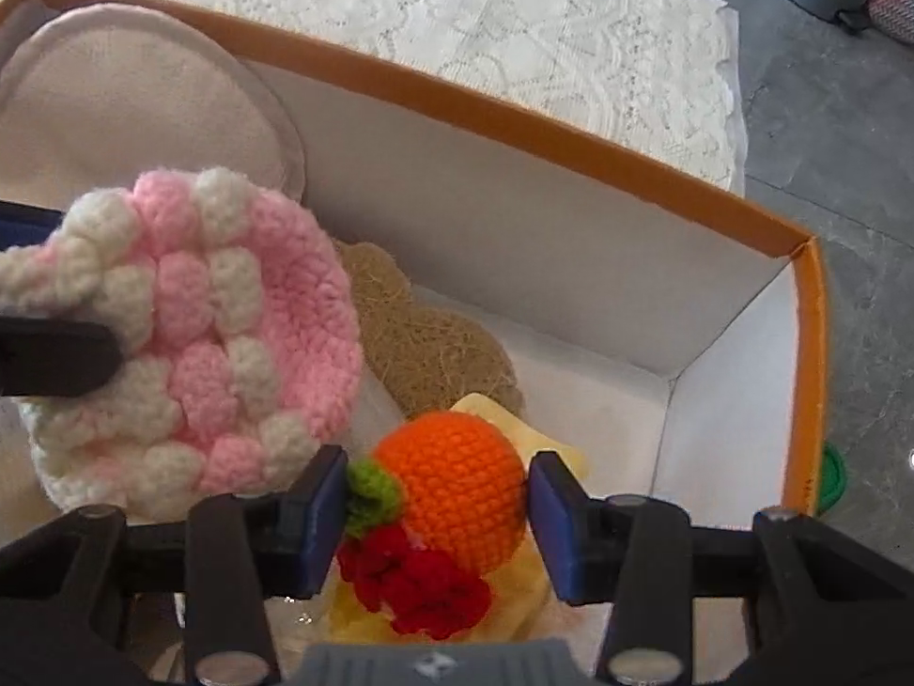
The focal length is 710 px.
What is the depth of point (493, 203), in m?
0.228
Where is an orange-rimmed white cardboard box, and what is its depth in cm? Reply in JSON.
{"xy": [658, 313], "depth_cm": 24.5}
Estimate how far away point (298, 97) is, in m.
0.214
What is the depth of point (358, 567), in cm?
13.3
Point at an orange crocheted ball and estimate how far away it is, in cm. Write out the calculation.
Pixel: (459, 470)
Edge pixels: (420, 417), (501, 563)
Span in pixels = sqrt((501 - 420)^2 + (563 - 417)^2) = 167 px
Physical span ≈ 3.5 cm
Distance from the camera = focal length * physical span / span in pixels = 710 * 3.5 / 167 = 14.9 cm
